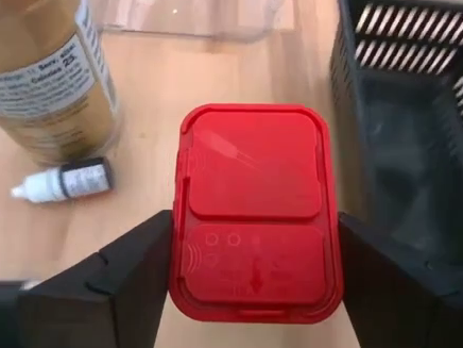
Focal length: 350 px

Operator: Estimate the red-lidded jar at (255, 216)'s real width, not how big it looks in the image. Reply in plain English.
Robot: From the image, the width of the red-lidded jar at (255, 216) is estimated at 4.6 centimetres.
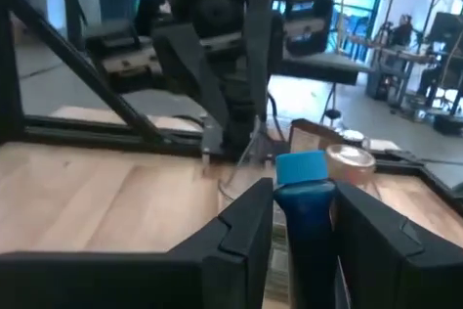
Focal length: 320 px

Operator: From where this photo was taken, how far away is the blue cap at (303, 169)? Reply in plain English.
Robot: Seen from the camera, the blue cap at (303, 169) lies at a depth of 9.8 centimetres.
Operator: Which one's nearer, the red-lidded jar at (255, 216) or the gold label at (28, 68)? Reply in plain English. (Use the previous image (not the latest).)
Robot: Between the gold label at (28, 68) and the red-lidded jar at (255, 216), the nearer to the camera turns out to be the red-lidded jar.
